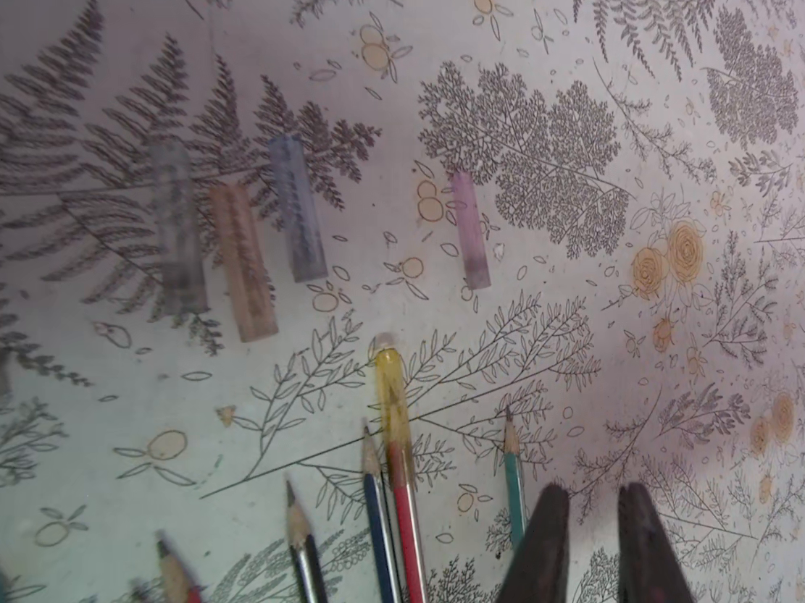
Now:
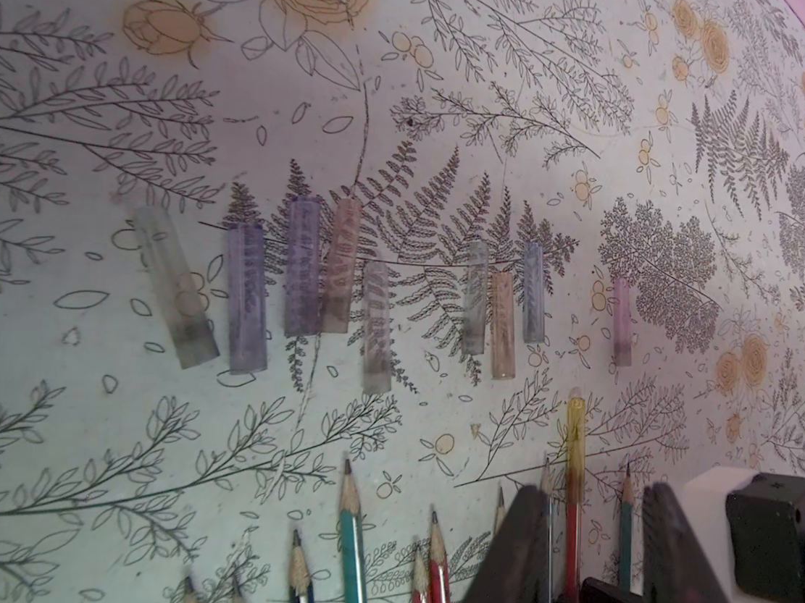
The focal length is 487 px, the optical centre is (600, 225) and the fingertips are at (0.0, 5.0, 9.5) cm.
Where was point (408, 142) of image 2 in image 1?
out of view
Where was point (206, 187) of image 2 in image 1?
out of view
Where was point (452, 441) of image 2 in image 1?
[182, 438]
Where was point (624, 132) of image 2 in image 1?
out of view
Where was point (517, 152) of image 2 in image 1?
[233, 1]
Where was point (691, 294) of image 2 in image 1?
[584, 183]
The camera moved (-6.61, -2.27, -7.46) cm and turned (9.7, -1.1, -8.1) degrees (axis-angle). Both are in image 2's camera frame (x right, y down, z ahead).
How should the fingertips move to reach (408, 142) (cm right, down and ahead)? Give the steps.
Same point in image 1: out of view, so can't triangulate
Depth ~ 21.0 cm
Right of the camera ~ -8.3 cm
Down from the camera ~ -3.3 cm
Offset = (right, down, depth) - fingertips = (-8.3, -3.3, 21.0) - (0.0, 5.0, 9.5) = (-8.3, -8.3, 11.5) cm
Between the fingers? no
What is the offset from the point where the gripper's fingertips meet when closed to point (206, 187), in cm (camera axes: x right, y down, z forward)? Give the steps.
Same point in image 1: out of view, so can't triangulate
Depth ~ 16.1 cm
Right of the camera = (x - centre x) * depth / focal length = (206 - 600) * 16.1 / 487 = -13.0 cm
Down from the camera = (y - centre y) * depth / focal length = (187 - 225) * 16.1 / 487 = -1.3 cm
Offset = (right, down, depth) - fingertips = (-13.0, -1.3, 16.1) - (0.0, 5.0, 9.5) = (-13.0, -6.3, 6.6) cm
Between the fingers? no
